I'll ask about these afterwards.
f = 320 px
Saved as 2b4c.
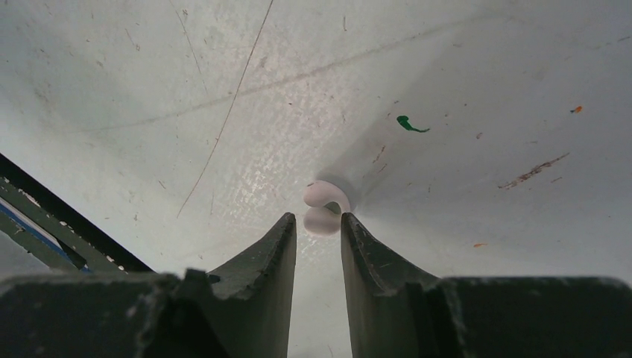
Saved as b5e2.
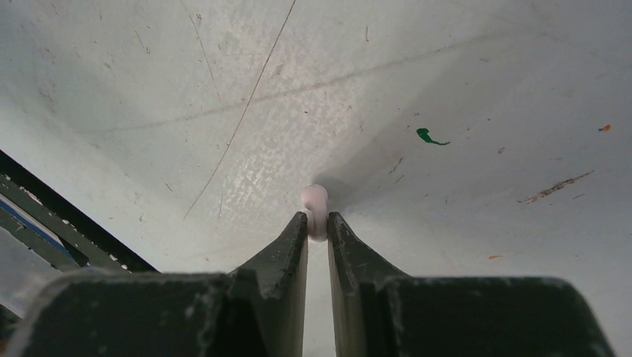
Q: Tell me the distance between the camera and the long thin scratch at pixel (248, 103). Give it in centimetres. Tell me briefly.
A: Around 14.4 cm.
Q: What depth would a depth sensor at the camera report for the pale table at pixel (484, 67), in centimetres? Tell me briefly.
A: Around 10.1 cm.
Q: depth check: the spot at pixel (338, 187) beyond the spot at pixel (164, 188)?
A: No.
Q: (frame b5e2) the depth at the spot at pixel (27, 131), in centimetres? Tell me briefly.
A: About 23.2 cm from the camera.
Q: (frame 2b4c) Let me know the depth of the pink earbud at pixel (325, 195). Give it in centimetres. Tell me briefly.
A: About 15.3 cm from the camera.
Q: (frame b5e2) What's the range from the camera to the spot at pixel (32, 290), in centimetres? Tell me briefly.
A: Depth: 47.2 cm.
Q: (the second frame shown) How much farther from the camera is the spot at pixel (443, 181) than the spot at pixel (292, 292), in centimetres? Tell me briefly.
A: The spot at pixel (443, 181) is farther by 4.4 cm.
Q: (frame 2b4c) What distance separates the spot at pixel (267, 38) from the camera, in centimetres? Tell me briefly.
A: I'd estimate 12.6 cm.
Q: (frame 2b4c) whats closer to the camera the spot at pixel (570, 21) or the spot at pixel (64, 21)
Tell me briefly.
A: The spot at pixel (570, 21) is nearer the lens.
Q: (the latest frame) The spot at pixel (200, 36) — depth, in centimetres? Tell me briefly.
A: About 13.4 cm from the camera.
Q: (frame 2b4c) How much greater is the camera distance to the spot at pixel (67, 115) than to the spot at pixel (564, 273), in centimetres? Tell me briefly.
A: The spot at pixel (67, 115) sits 7.3 cm further back.
